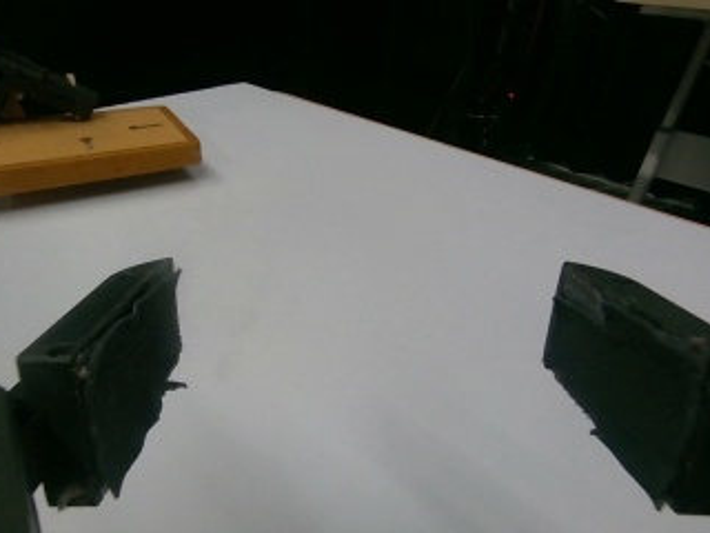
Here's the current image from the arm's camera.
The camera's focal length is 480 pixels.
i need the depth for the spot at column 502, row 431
22.4cm
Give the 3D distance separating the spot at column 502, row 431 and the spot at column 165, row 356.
18.1cm
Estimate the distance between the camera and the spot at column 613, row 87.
182.2cm
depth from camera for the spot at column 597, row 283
8.8cm
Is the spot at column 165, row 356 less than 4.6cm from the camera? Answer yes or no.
no
